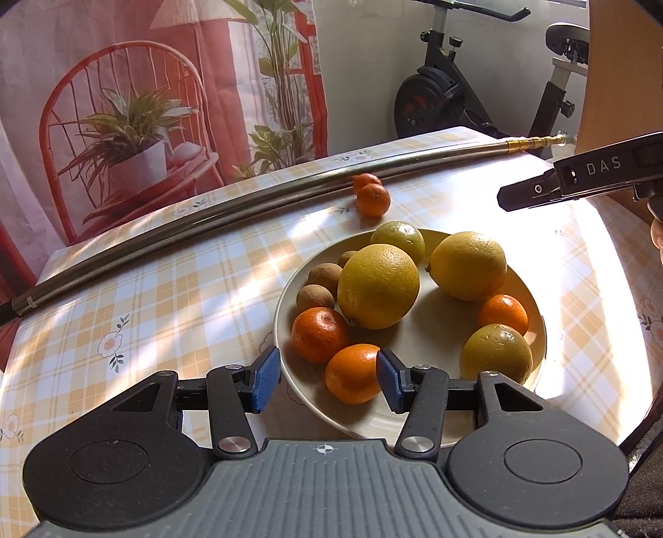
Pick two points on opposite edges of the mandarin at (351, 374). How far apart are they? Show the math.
Physical span ≈ 3.4 cm
Edge pixels: (351, 345), (353, 405)
Span in the image = √((353 - 351)² + (405 - 345)²) = 60 px
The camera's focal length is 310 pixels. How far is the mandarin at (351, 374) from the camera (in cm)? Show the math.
Distance from the camera = focal length × physical span / span in the image = 310 × 3.4 / 60 = 17.6 cm
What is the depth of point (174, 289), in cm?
29.1
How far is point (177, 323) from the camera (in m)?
0.257
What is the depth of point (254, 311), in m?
0.261
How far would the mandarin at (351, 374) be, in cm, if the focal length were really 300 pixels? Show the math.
Distance from the camera = focal length × physical span / span in the image = 300 × 3.4 / 60 = 17.0 cm
